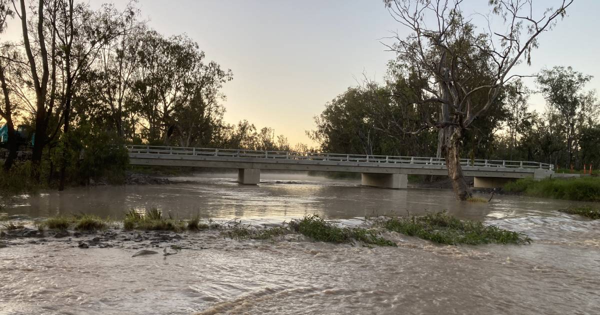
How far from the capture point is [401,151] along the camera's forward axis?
66.1m

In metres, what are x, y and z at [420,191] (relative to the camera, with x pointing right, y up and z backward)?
(10.93, -3.05, -39.38)

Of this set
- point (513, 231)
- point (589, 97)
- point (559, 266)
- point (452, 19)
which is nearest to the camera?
point (559, 266)

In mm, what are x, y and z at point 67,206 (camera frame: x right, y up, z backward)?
(-8756, -1838, -16406)

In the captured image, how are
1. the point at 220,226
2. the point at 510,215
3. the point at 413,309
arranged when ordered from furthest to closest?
the point at 510,215, the point at 220,226, the point at 413,309

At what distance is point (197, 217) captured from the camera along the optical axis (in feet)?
34.4

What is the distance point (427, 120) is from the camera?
1113 inches

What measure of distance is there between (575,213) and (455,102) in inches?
333

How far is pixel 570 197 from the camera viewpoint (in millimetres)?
29719

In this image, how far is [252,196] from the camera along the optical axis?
2530cm

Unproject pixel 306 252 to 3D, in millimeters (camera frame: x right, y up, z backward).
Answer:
(121, -1849, -8445)

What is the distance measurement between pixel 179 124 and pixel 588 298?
162ft

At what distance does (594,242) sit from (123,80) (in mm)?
43185

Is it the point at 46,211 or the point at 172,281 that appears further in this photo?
the point at 46,211

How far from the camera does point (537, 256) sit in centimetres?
896

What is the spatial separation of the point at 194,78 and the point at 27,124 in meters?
25.7

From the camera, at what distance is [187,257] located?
24.5 feet

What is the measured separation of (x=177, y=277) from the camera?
6.18 meters

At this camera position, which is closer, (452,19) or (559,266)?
(559,266)

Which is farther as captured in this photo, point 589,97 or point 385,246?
point 589,97

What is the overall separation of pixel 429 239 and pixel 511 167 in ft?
136

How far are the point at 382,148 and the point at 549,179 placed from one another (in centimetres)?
3254

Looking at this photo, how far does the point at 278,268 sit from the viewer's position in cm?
704
